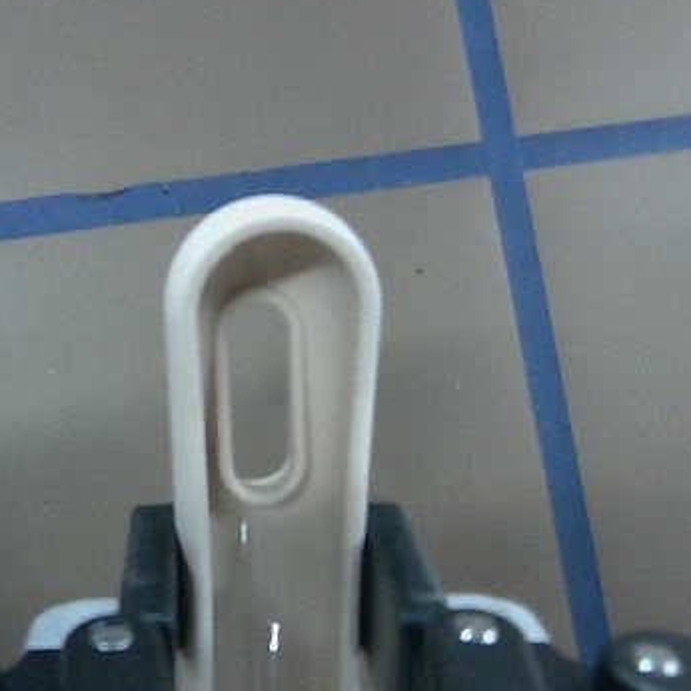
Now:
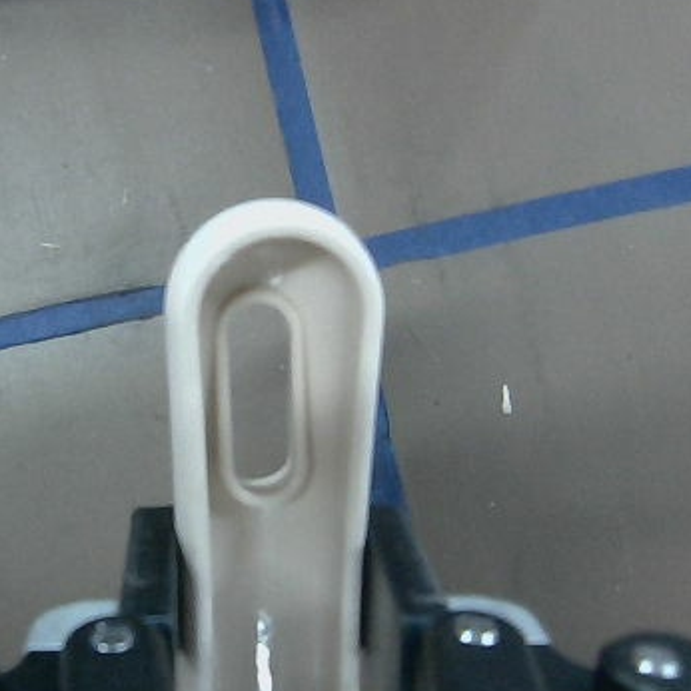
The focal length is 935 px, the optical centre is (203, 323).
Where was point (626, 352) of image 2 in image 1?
out of view
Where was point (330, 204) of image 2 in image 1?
out of view
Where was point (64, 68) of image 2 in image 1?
out of view
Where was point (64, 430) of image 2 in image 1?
out of view
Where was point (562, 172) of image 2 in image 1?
out of view
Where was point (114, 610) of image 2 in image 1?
on the gripper
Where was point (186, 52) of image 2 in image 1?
out of view
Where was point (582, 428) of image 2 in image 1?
out of view
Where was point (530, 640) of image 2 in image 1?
on the gripper
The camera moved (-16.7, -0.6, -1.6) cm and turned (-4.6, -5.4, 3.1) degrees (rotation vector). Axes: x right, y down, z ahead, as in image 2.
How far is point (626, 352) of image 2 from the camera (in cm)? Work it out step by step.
In image 1: out of view, so can't triangulate
Depth ≈ 26.2 cm
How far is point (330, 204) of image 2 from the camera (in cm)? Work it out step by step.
In image 1: out of view, so can't triangulate
Depth ≈ 26.4 cm
